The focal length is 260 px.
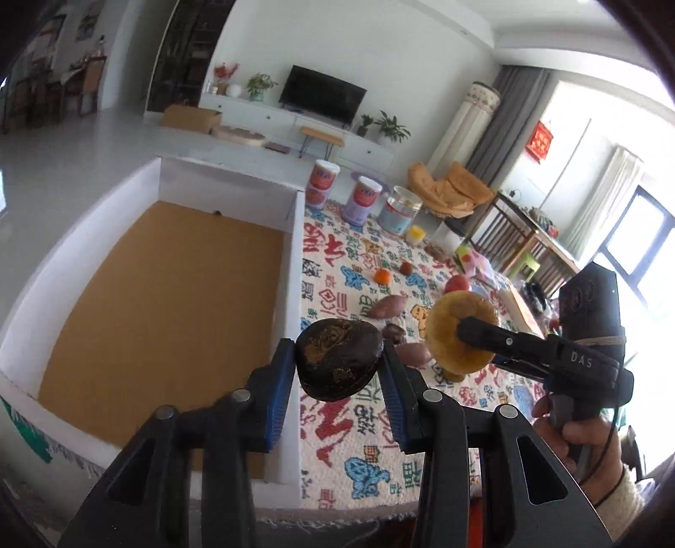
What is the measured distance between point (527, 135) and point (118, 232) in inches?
119.99

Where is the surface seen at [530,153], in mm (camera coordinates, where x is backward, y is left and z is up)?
(-1867, -2005, 1285)

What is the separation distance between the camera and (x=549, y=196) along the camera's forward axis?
2204 millimetres

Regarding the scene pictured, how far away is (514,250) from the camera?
6.236 feet

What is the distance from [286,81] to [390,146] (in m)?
1.416

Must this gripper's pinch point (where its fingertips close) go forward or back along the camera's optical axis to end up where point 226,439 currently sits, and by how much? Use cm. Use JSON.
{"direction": "back", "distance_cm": 6.8}

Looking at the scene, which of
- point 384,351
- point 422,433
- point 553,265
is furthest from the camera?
point 553,265

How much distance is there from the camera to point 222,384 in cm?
26.4

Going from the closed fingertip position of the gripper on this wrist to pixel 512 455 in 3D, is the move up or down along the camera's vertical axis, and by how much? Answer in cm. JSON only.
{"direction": "down", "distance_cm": 1.7}

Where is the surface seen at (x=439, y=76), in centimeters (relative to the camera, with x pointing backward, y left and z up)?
(-215.5, -122.1, 234.4)

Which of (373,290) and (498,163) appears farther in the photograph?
(498,163)

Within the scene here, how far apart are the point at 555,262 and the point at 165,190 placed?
12.660ft

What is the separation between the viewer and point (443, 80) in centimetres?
217.8

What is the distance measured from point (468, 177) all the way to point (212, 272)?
8.755ft

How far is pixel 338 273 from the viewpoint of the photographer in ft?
1.647

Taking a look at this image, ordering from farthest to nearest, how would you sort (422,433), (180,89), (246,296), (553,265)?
(553,265) > (180,89) > (246,296) > (422,433)

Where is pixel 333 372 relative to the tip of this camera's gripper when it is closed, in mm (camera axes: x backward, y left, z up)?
(29, 0, -3)

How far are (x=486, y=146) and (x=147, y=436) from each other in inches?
126.58

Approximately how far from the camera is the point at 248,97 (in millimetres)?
2287

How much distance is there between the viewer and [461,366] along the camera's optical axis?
0.719 ft

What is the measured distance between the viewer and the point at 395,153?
2.733m

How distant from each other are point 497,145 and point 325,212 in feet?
8.552

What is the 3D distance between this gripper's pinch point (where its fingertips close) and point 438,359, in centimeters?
15.2

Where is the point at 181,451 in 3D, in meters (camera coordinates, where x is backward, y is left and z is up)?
(-0.061, 0.051, -0.057)

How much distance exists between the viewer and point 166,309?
0.295m

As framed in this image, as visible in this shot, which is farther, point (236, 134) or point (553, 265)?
point (553, 265)

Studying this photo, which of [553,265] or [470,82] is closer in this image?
[470,82]
